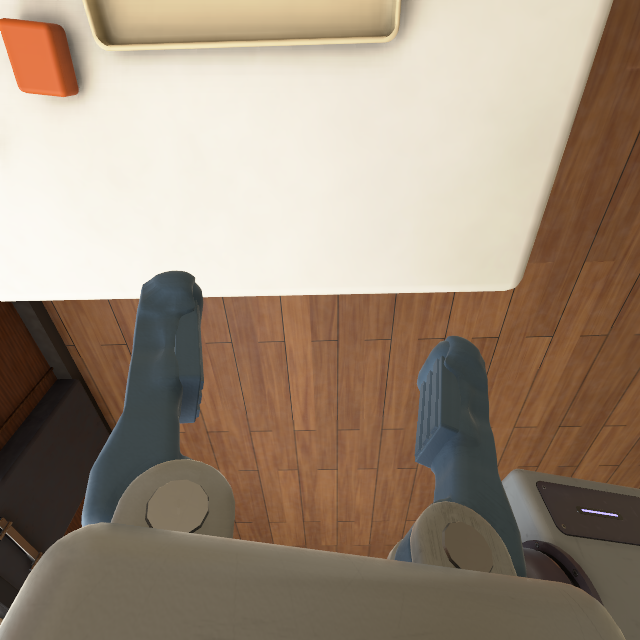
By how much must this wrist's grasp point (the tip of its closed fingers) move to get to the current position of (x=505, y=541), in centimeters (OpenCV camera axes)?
(3.6, 3.9, -5.1)

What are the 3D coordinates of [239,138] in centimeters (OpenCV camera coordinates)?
(-7.6, -17.2, 35.9)

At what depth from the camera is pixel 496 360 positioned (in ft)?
5.825

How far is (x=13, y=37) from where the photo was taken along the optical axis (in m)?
0.294

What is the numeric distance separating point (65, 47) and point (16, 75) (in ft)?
0.149

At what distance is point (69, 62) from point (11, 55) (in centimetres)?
3.9

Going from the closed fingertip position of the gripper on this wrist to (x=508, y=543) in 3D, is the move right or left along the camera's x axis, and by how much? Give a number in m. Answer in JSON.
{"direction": "right", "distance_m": 0.036}

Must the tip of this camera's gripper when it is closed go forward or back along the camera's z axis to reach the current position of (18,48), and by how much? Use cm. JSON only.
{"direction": "forward", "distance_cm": 17.5}

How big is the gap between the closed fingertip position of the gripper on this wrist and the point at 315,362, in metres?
1.673

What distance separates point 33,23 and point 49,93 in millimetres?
47

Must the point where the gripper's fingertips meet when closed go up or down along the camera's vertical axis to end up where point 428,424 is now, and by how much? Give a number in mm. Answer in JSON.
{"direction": "down", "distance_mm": 24}

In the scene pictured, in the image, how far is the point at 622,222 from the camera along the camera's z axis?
1.383 metres

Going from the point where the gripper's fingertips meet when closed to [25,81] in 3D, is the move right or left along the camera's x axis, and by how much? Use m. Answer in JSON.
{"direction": "left", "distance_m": 0.241}

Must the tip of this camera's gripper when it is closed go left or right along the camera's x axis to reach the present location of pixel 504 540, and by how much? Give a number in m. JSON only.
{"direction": "right", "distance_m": 0.036}

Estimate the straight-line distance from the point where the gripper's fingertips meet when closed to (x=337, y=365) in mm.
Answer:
1688

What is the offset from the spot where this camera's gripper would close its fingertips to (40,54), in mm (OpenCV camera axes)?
(-221, -214, 177)

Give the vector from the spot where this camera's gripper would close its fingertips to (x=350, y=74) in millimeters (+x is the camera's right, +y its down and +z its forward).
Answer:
(27, -217, 206)

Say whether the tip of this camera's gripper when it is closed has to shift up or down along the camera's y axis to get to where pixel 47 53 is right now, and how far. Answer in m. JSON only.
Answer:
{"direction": "up", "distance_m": 0.215}

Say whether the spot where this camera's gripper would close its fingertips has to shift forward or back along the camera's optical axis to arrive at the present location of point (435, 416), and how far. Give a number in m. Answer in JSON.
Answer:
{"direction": "back", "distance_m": 0.027}

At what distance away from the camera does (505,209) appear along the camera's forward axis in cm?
39.9
